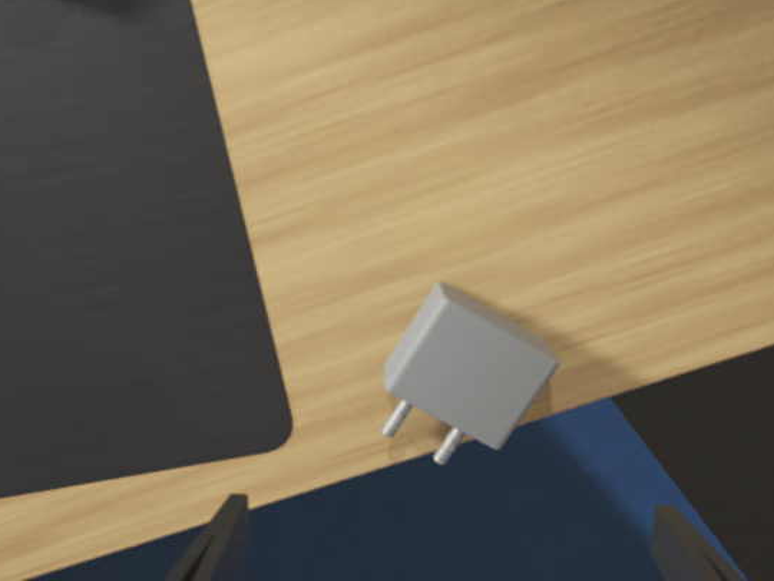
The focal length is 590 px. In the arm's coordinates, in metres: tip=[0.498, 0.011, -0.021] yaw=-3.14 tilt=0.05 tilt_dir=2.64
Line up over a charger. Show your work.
Charger: pixel (466, 370)
Spot straight below the gripper: (432, 414)
Gap right in the image ≈ 0.010 m
Gap up in the image ≈ 0.014 m
Image right, in the arm's axes = (cos(yaw), sin(yaw)) = (cos(-3.14), sin(-3.14)) = (-1.000, -0.002)
Image up, in the arm's axes = (-sin(yaw), cos(yaw)) = (0.002, -1.000)
Move = gap right × image right + gap up × image up = 0.010 × (-1.000, -0.002) + 0.014 × (0.002, -1.000) = (-0.010, -0.014) m
New position = tip + move = (0.498, 0.011) + (-0.010, -0.014) = (0.488, -0.003) m
Distance to move = √((-0.010)² + (-0.014)²) = 0.017 m
Lined up before the move (within 0.02 m)? 0.017 < 0.02, so yes
